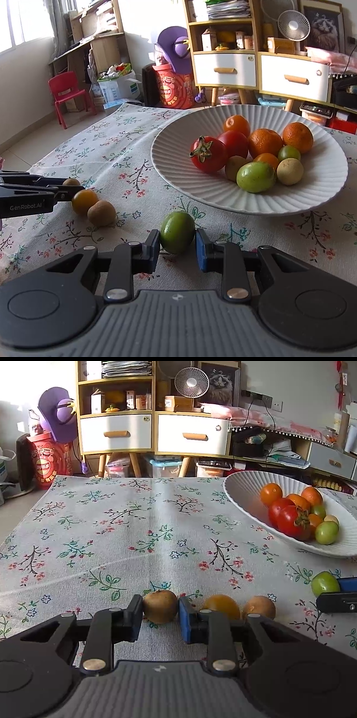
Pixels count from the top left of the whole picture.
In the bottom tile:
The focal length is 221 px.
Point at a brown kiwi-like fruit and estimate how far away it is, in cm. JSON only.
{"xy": [160, 606], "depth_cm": 13.4}
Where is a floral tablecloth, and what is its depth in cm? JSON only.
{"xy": [107, 537], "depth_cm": 23.0}
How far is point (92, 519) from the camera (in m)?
0.263
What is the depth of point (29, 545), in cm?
22.0
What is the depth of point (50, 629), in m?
0.084
